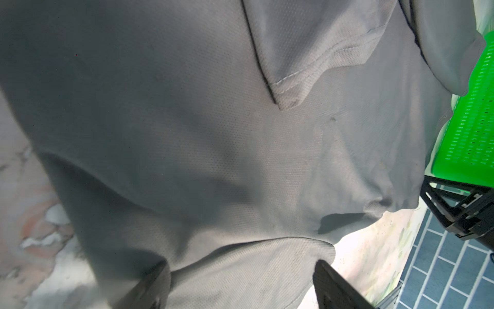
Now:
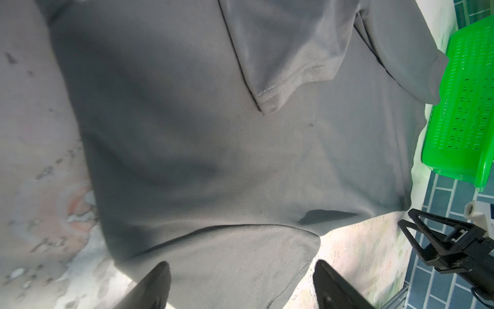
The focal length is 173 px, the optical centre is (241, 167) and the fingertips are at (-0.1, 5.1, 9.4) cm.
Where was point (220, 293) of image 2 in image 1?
out of view
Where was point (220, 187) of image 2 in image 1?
[228, 200]
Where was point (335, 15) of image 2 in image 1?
out of view
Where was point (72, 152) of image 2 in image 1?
[22, 155]
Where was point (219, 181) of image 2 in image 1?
[226, 194]
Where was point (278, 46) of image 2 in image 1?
[307, 16]
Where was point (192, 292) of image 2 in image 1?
out of view
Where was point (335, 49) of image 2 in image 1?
[374, 23]
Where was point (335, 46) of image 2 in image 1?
[375, 19]
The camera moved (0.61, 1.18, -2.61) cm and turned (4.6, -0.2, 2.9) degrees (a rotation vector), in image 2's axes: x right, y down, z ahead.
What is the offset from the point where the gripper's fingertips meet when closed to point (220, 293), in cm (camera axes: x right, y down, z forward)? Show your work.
In image 1: out of view, so can't triangulate
Estimated depth ~ 15.3 cm
Right of the camera ~ -1.8 cm
Down from the camera ~ 10.4 cm
Offset = (right, down, depth) - fingertips = (-1.8, 10.4, 15.3) - (-0.1, 5.1, 9.4) = (-1.7, 5.3, 5.9) cm
Would closing now pinch that exact spot? no
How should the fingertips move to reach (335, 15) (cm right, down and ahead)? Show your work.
In image 1: out of view, so can't triangulate
Estimated depth ~ 15.5 cm
Right of the camera ~ 8.5 cm
Down from the camera ~ -12.8 cm
Offset = (right, down, depth) - fingertips = (8.5, -12.8, 15.5) - (-0.1, 5.1, 9.4) = (8.6, -17.9, 6.1) cm
Would closing now pinch that exact spot? no
